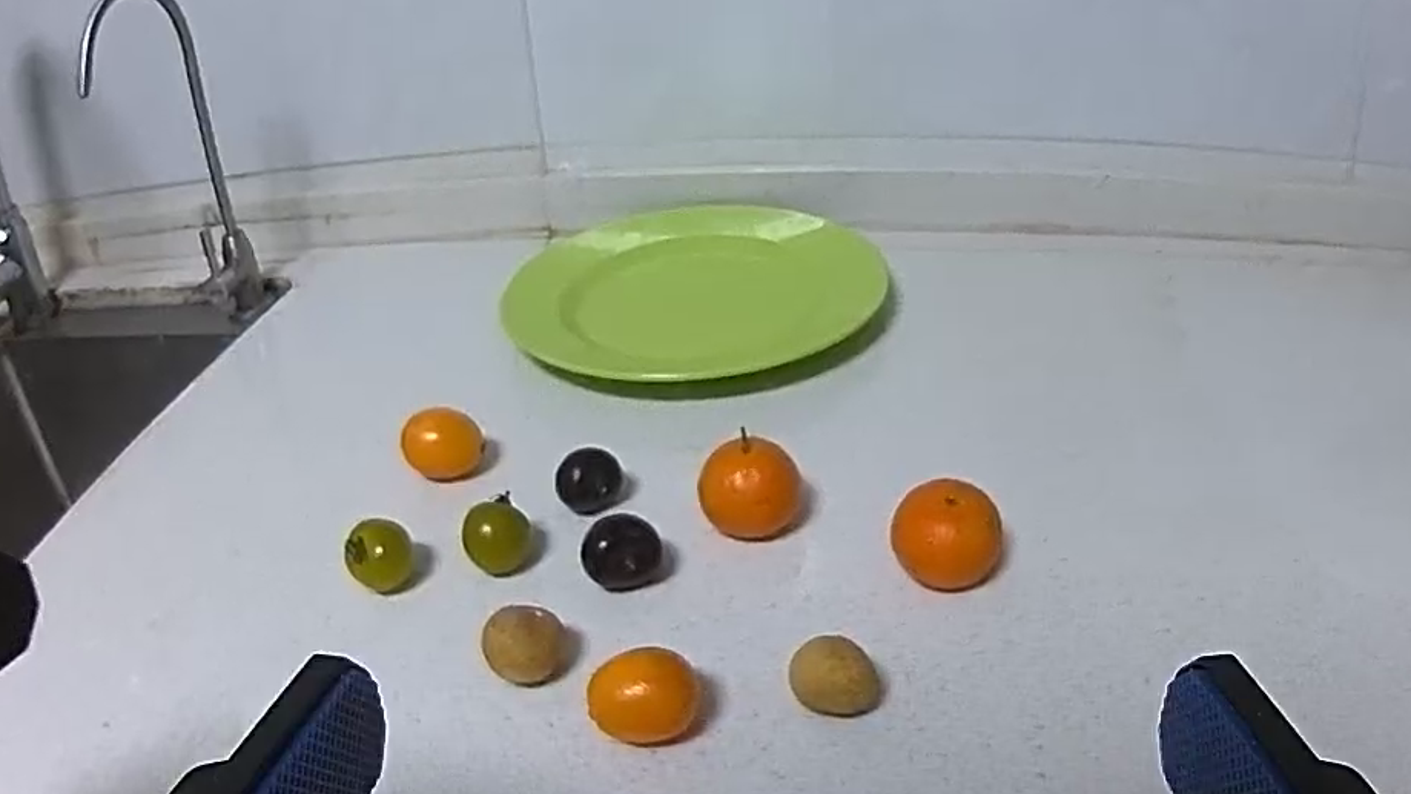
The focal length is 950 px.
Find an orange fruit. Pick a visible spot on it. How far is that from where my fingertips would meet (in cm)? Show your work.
Where the fingertips would meet: at (779, 640), depth ≈ 12.9 cm
Orange fruit: at (941, 532), depth ≈ 32.9 cm
Forward = object depth − fingertip depth = 32.9 − 12.9 = 20.0 cm
Right of the fingertips ≈ 5.9 cm
Down from the fingertips ≈ 1.7 cm
Total distance = √(forward² + right² + down²) = √(20.0² + 5.9² + 1.7²) = 20.9 cm
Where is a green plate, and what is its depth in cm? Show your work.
Pixel: (711, 289)
Opposite edges: (504, 294), (886, 294)
Span in the image = 886 − 504 = 382 px
Physical span ≈ 21.9 cm
Distance = focal length × physical span ÷ span in the image = 950 × 21.9 ÷ 382 = 54.5 cm
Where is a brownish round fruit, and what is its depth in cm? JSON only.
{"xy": [831, 678], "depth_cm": 28.5}
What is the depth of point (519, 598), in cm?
34.6
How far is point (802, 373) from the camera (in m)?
0.48
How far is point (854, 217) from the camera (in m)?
0.64
